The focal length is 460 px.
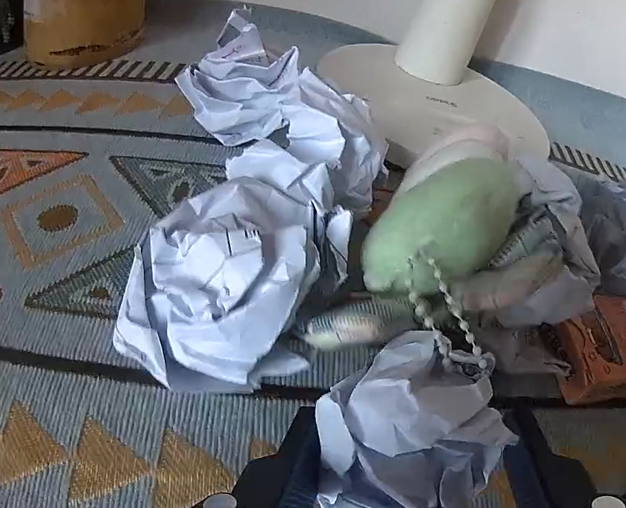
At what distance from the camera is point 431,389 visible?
0.290ft

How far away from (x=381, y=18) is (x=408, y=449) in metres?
0.331

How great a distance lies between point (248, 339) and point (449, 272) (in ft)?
0.178

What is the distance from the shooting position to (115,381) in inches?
5.15

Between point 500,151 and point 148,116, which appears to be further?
point 148,116

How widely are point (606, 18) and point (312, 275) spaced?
0.364 metres

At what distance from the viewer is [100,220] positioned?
17.5 cm

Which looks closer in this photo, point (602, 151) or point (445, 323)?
point (445, 323)

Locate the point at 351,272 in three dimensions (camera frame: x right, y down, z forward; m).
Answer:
(0.011, 0.005, 0.131)

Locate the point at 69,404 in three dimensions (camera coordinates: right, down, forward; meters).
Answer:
(-0.078, 0.043, 0.122)

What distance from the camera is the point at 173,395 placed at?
131 mm

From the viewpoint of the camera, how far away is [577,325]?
150mm

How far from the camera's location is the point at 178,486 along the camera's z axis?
0.369ft

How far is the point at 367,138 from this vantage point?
165mm

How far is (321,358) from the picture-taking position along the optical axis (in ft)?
0.486

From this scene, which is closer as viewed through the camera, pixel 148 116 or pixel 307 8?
pixel 148 116

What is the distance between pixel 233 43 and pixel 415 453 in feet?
0.620

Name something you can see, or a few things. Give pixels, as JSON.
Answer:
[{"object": "bead chain", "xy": [422, 310]}]
